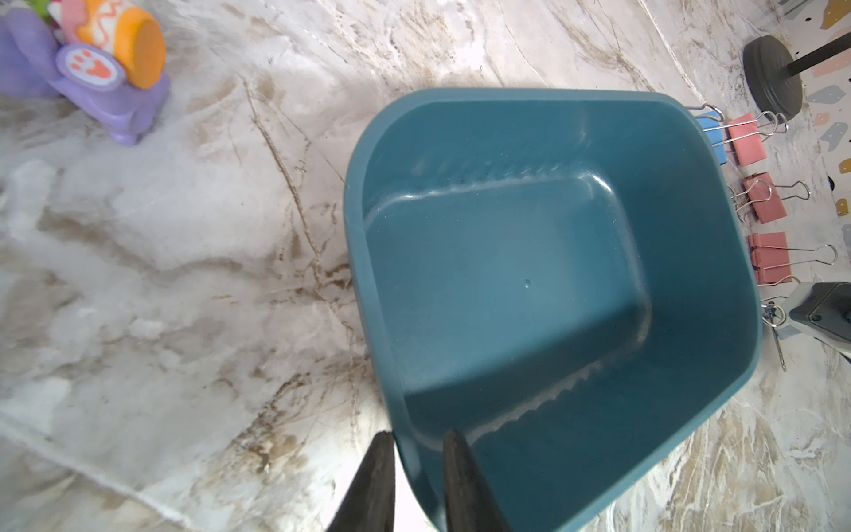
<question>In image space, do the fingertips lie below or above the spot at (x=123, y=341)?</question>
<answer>Below</answer>
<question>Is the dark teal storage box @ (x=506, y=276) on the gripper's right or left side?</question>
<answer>Right</answer>
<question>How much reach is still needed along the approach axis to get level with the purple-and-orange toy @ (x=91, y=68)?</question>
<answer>0.054 m</answer>
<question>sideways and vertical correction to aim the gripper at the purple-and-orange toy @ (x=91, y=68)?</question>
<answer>Left by 0.108 m, up by 0.100 m</answer>
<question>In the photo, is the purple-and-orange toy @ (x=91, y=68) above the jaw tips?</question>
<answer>Yes</answer>
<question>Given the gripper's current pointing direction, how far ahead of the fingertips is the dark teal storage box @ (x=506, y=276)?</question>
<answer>0.108 m</answer>
